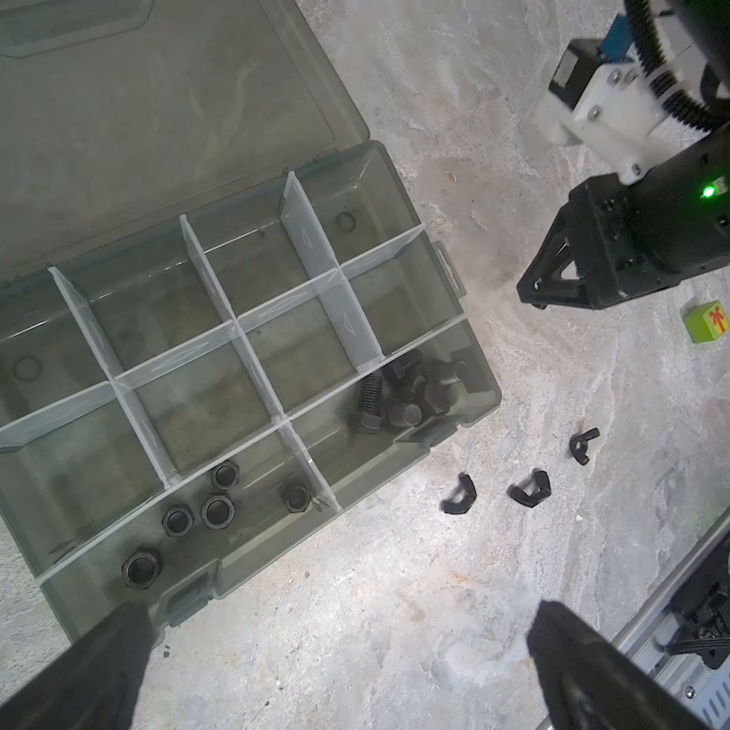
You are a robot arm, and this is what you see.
Input: Does aligning the hand with the hex nut @ (140,569) involve moving right? Return a boolean.
Output: false
Input: Relative to the gripper, how far over to the left or right is the lid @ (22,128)? Give it in millimetres. Roughly is fine. Use signs: + is right.
Output: -209
Input: From the tips of the fingers, how far forward along the approach axis is the hex nut @ (140,569)? Give it in millimetres. Roughly is fine.
Output: 119
Input: How big a vertical shift, in the gripper's frame, aims the gripper at the lid? Give it in millimetres. Roughly is fine. Use signs: + is down.
Output: -107
Input: how far is the lid in front of gripper along the direction its pointing
Give it in millimetres. Roughly is fine.
Output: 243
